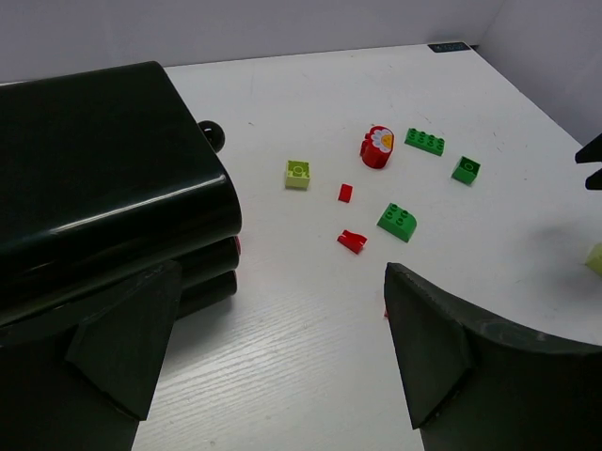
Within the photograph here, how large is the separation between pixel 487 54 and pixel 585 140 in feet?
1.00

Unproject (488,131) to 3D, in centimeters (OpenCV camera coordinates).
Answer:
(35.5, -17.9, 66.8)

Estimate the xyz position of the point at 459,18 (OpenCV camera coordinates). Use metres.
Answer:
(0.363, -0.463, 0.801)

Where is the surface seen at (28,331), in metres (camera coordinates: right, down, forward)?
(-0.057, 0.022, 0.078)

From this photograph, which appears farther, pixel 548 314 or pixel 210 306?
pixel 548 314

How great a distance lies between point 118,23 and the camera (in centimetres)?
53.9

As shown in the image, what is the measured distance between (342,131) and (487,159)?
25.3 cm

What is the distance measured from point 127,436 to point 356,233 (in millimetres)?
408

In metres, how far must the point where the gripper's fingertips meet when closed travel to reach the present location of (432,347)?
0.07

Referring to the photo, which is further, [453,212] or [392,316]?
[453,212]

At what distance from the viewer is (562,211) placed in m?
0.58

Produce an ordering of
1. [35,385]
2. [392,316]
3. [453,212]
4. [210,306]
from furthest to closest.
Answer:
1. [453,212]
2. [210,306]
3. [392,316]
4. [35,385]

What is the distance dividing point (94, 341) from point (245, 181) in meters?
0.43

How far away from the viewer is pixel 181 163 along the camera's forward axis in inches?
10.49

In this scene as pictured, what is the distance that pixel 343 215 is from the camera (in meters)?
0.50

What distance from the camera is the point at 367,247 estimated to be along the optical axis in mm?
478

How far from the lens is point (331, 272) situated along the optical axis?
449 mm

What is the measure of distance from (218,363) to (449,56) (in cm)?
78.8

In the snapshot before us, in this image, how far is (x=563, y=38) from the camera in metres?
0.73

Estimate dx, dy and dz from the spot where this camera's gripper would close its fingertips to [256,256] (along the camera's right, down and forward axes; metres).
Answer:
(-0.040, 0.016, 0.296)

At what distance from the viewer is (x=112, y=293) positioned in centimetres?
10.6

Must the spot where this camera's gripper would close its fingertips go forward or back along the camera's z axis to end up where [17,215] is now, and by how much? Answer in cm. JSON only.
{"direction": "forward", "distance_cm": 7.4}

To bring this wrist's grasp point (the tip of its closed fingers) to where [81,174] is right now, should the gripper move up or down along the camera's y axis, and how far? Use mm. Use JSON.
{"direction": "up", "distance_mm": 54}

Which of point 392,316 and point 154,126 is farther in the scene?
point 154,126

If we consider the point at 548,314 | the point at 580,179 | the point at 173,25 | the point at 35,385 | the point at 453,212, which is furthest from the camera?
the point at 580,179

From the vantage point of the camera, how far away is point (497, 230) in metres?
0.53

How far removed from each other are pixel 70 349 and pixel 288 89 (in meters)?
0.62
